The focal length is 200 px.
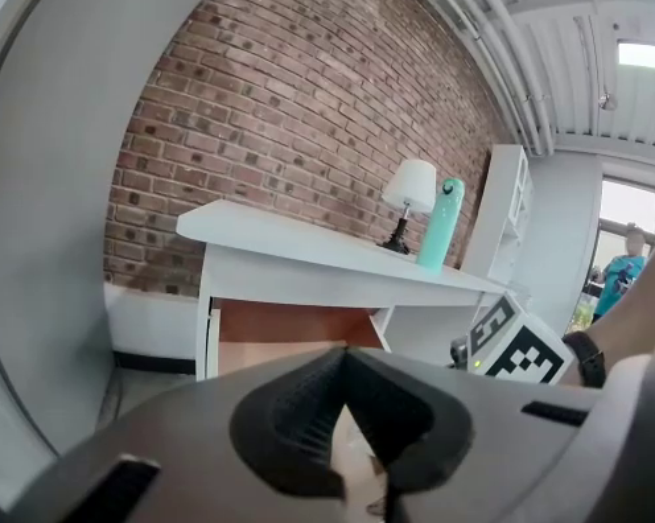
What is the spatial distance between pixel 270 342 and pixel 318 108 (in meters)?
0.812

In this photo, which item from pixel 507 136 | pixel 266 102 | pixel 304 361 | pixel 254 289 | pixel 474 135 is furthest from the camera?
pixel 507 136

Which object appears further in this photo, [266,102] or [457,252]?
[457,252]

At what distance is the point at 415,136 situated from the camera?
0.912 metres

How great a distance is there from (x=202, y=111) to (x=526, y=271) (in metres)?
3.098

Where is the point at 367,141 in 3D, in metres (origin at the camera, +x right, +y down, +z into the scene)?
(0.177, -0.543, 0.803)

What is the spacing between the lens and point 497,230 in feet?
4.038

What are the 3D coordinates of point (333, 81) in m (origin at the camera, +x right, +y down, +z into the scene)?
(0.013, -0.736, 0.639)

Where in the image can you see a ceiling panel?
[646,54]

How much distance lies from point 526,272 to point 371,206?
7.633 ft

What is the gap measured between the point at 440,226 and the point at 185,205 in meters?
0.758

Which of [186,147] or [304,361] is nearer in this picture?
[304,361]

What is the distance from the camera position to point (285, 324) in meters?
0.328

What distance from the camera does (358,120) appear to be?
29.45 inches

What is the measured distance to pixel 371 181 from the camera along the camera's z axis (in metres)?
0.883

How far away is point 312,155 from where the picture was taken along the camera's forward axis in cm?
71.9

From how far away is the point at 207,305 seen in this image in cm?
21.7

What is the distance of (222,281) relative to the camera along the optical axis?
0.216m
